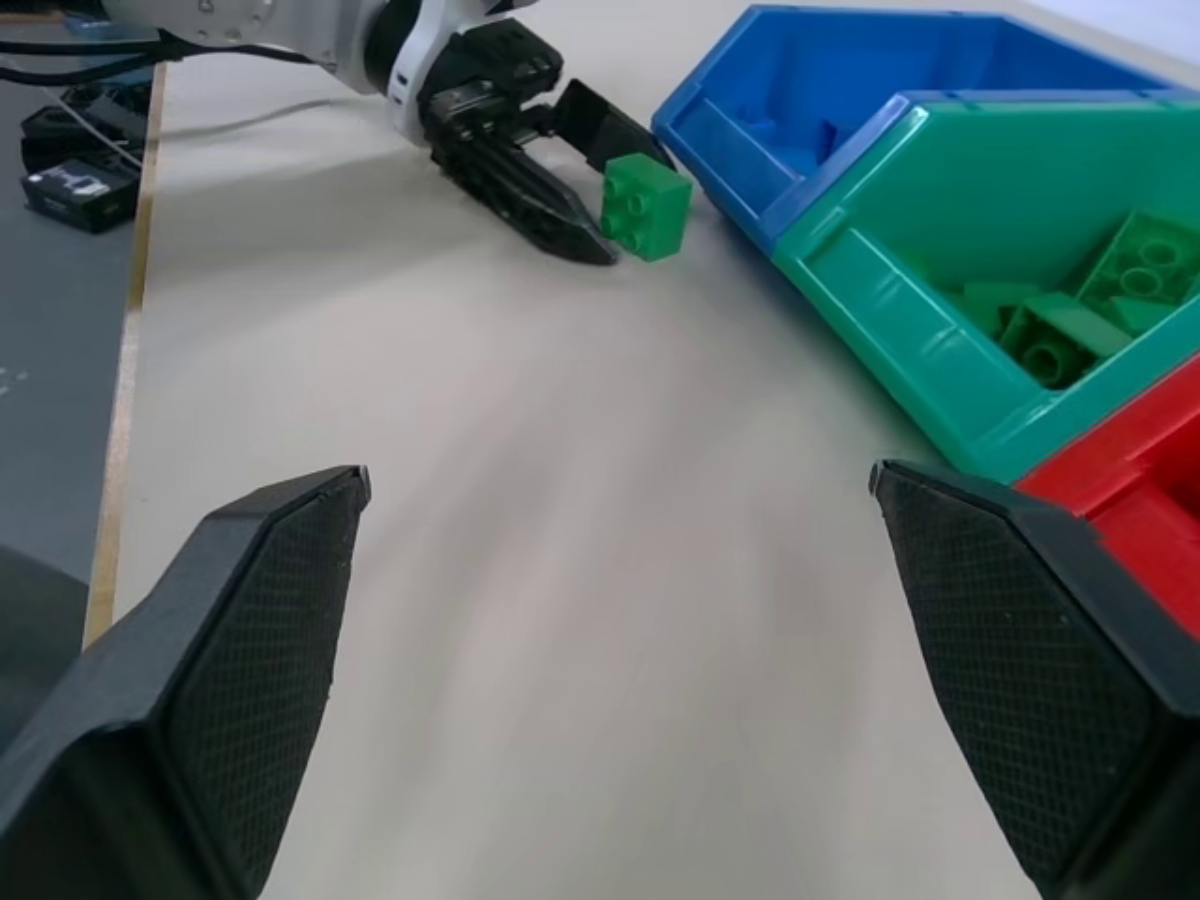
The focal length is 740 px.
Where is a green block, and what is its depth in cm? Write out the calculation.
Position in the image: (647, 197)
Endpoints: (639, 255), (651, 160)
Size in pixels = √((651 - 639)² + (255 - 160)²) = 96 px
Real size ≈ 3.6 cm
Depth = focal length · real size / size in pixels = 740 · 3.6 / 96 = 27.8 cm
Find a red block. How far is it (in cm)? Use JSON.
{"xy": [1127, 477], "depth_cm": 16.1}
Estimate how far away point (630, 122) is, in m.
0.32
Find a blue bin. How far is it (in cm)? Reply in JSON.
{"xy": [801, 85], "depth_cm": 33.5}
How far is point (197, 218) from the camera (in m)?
0.30
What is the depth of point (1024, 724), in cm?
6.9
